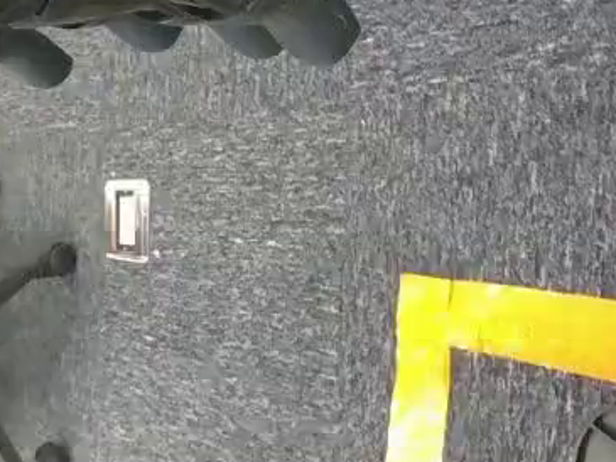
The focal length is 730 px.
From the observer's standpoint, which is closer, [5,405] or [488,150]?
[488,150]

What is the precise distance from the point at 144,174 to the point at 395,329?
0.824ft

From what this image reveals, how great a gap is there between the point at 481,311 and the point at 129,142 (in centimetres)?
32.1

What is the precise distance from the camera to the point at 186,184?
558mm

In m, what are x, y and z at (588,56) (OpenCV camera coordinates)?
(0.132, -0.083, 0.387)

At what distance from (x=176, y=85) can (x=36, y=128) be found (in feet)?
0.65

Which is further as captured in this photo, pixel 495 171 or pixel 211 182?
pixel 211 182

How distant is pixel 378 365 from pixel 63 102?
38.2 centimetres

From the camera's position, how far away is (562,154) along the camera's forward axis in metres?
0.40

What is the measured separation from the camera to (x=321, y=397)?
1.619 feet

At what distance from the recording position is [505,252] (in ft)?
1.36

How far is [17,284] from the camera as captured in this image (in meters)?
0.67

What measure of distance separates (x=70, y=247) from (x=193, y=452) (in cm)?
22.6

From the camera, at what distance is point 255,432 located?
53.0 centimetres

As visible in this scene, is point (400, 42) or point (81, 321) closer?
point (400, 42)

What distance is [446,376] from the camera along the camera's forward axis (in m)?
0.44

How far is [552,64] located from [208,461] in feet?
1.22

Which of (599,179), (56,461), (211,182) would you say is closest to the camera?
(599,179)

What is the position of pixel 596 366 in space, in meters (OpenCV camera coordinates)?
(0.142, 0.069, 0.392)

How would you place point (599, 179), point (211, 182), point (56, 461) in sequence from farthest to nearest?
point (56, 461) > point (211, 182) > point (599, 179)

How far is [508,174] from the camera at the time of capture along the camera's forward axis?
16.26 inches

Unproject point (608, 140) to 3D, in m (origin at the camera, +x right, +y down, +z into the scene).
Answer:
(0.141, -0.042, 0.384)

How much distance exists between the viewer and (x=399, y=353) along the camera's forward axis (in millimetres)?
457
